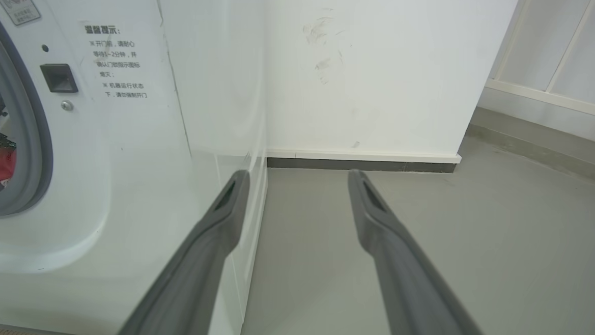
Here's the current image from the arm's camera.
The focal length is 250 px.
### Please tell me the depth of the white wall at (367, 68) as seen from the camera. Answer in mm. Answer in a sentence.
The distance from the camera to the white wall at (367, 68) is 743 mm.

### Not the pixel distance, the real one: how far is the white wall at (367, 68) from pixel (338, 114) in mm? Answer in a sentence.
The segment joining the white wall at (367, 68) and pixel (338, 114) has a length of 161 mm.

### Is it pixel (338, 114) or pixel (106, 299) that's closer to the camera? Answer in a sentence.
Pixel (338, 114) and pixel (106, 299) differ in depth, and the closer of them is pixel (106, 299).

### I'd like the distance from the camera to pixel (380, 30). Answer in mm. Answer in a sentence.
The range from the camera to pixel (380, 30) is 687 mm.

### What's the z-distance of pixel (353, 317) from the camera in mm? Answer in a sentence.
The camera depth at pixel (353, 317) is 508 mm.

